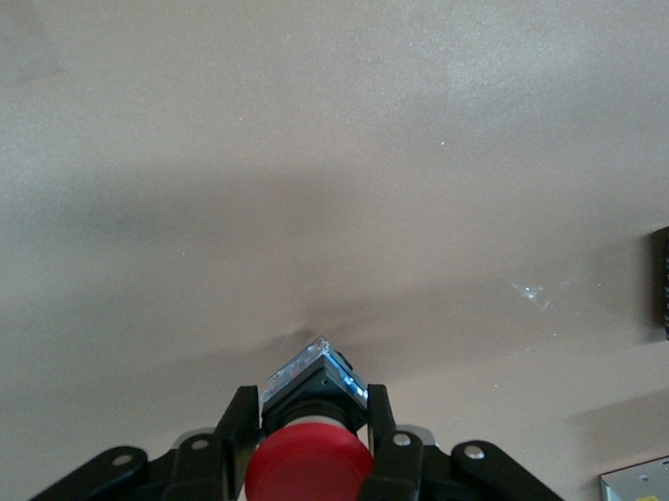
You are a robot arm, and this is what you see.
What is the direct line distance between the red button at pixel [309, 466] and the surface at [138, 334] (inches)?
approx. 4.6in
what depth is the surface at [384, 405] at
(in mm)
approx. 141mm
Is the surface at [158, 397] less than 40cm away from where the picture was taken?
yes
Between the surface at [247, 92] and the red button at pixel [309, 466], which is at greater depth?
the surface at [247, 92]
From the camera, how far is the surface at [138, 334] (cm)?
approx. 19.1cm
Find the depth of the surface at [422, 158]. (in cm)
approx. 17.8cm
